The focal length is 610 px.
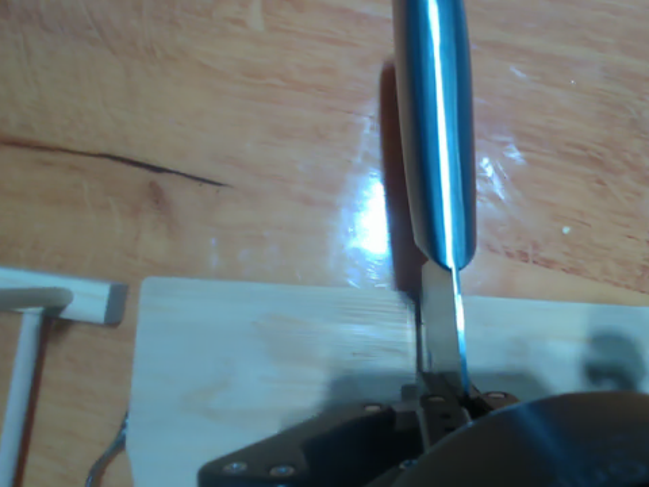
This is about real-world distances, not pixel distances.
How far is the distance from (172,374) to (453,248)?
0.166 m

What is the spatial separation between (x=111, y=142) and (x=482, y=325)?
0.678 ft

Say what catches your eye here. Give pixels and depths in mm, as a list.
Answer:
- board (277,365): 283 mm

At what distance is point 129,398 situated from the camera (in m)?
0.305

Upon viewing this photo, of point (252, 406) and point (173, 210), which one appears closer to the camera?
point (252, 406)

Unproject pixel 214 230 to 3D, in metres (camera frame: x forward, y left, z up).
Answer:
(0.310, 0.056, 0.006)

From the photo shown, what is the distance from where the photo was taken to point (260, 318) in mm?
286

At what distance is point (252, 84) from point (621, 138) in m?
0.186

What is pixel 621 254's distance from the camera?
0.956ft

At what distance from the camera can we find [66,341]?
311 millimetres

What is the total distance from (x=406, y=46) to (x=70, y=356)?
0.230 meters

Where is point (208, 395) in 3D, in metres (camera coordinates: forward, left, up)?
(0.285, 0.053, -0.070)

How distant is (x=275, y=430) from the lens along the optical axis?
0.921 ft

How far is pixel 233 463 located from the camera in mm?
108

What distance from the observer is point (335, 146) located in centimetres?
30.9

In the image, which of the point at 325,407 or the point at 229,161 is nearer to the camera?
the point at 325,407

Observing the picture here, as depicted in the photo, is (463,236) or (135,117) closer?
(463,236)

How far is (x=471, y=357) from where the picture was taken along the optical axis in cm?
27.4
